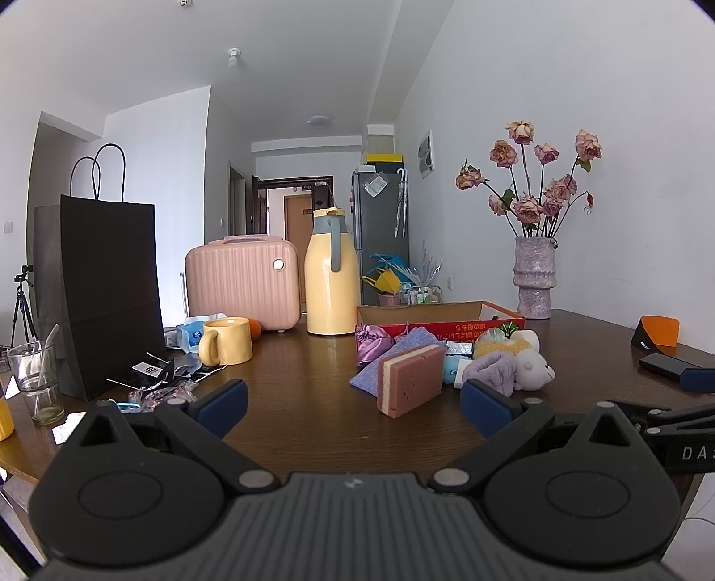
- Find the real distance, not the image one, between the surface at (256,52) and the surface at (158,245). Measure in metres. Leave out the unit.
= 1.940
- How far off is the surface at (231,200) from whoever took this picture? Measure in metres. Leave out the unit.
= 3.718
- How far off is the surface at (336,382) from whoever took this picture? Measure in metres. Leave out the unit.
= 0.503
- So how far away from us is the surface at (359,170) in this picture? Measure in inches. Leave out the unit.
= 128.0
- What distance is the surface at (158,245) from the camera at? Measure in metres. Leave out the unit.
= 2.709
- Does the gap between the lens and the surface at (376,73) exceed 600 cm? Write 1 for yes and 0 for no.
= 0
